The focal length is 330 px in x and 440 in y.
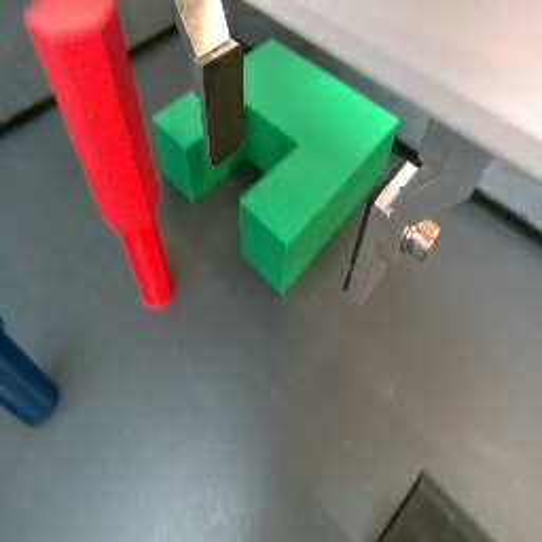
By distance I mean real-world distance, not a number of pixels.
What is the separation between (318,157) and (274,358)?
0.081 m

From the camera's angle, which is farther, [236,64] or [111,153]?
[236,64]

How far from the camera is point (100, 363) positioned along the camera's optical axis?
0.149m

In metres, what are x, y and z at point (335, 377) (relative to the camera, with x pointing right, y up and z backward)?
(0.032, -0.035, -0.150)

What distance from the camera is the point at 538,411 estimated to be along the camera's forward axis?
0.478 ft

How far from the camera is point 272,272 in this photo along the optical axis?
16.4cm

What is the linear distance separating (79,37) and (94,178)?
3.6 cm

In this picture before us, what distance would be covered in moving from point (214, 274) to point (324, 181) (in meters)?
0.066

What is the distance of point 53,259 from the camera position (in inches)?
6.83

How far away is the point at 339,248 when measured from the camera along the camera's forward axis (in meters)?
0.184

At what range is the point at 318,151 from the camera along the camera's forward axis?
0.174 meters

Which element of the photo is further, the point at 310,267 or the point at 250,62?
the point at 250,62

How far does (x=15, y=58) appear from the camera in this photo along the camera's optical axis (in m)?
0.216

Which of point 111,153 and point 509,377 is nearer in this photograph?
point 111,153

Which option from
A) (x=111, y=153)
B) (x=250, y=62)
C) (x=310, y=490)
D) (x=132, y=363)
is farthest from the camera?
(x=250, y=62)

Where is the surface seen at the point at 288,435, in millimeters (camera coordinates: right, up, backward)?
(10, -51, -138)

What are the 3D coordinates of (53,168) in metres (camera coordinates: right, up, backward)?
(-0.131, 0.049, -0.205)

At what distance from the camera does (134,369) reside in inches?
5.83

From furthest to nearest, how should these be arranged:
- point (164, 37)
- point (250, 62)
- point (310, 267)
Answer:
1. point (164, 37)
2. point (250, 62)
3. point (310, 267)

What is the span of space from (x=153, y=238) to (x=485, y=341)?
16.0 cm

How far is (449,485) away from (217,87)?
0.522ft

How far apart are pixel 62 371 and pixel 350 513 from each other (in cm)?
12.9

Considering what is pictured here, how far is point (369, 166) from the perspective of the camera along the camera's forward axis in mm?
184
